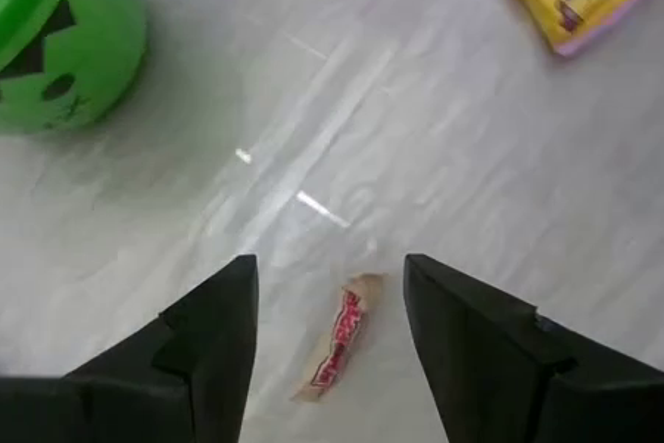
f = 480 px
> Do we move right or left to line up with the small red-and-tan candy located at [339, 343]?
Right
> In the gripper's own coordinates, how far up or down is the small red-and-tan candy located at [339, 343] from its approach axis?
Down 0.085 m
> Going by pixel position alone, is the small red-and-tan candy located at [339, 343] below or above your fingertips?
Below
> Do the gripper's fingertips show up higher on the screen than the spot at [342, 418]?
Yes
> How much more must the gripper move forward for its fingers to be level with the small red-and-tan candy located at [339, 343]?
0.092 m
